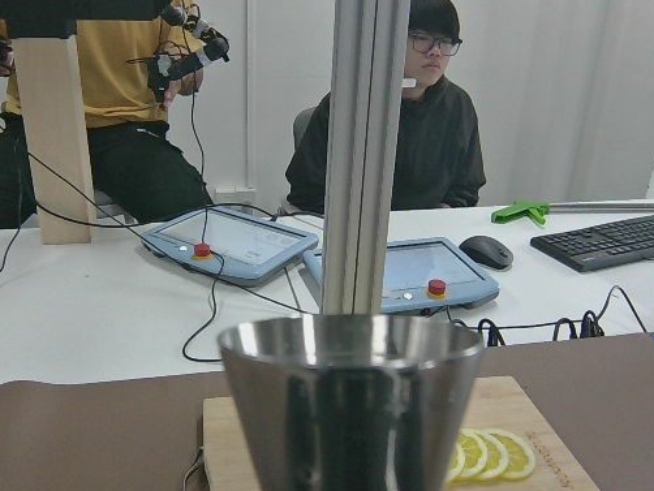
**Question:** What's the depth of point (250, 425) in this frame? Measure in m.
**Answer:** About 0.261 metres.

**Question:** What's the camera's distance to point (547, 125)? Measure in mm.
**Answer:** Somewhere near 2831 millimetres.

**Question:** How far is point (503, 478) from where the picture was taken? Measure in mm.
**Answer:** I'd say 530 millimetres.

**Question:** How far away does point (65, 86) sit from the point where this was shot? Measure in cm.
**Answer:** The camera is 106.7 centimetres from point (65, 86).

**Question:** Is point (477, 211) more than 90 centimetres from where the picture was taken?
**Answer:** yes

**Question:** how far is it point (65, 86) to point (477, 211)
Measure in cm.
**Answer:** Roughly 93.1 centimetres.

